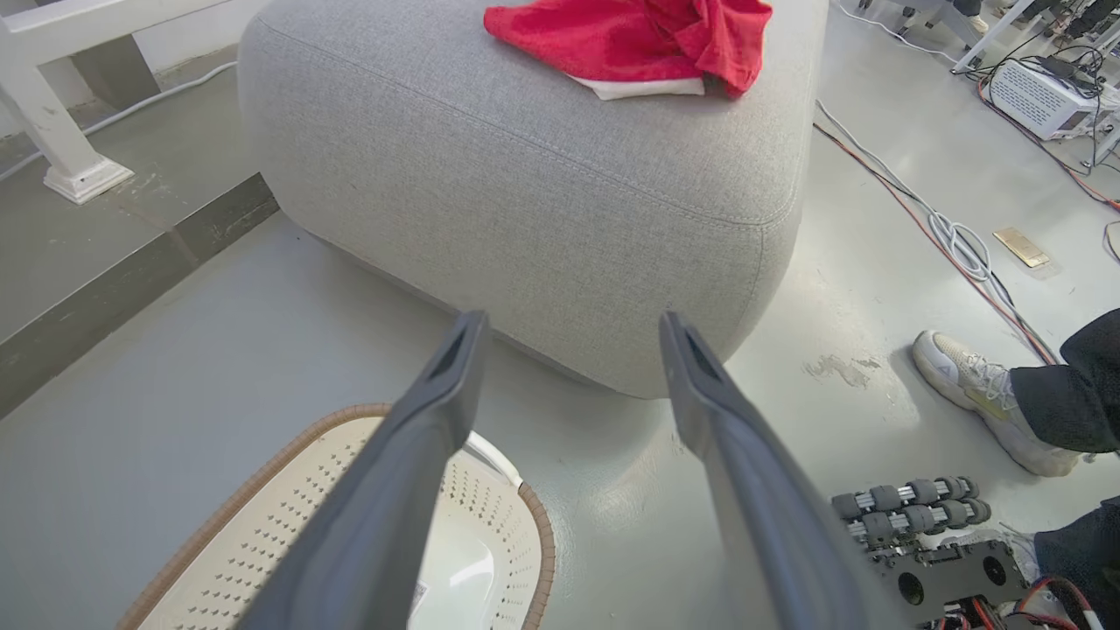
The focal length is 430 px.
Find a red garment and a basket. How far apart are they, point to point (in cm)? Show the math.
Red garment: at (608, 40), depth ≈ 31.4 cm
Basket: at (484, 587), depth ≈ 40.6 cm
Difference in the image plane ≈ 48.5 cm
Depth difference = 40.6 - 31.4 = 9.2 cm
Distance = √(difference in the image plane² + depth difference²) = √(48.5² + 9.2²) = 49.4 cm
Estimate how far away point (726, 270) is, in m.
0.32
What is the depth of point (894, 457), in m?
0.59
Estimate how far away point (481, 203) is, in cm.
34.3
